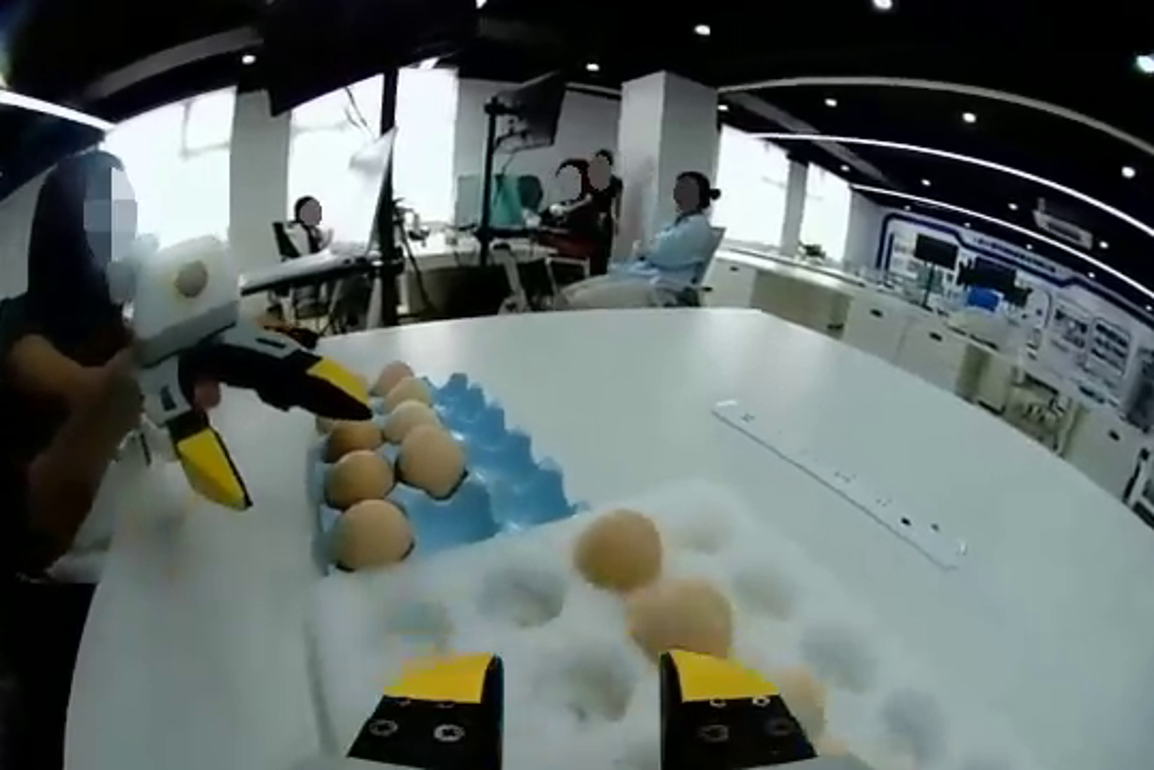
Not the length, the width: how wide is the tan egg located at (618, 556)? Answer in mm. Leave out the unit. 41
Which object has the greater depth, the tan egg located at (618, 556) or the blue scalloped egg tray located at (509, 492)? blue scalloped egg tray
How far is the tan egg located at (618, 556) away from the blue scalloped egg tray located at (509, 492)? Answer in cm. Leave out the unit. 9.5
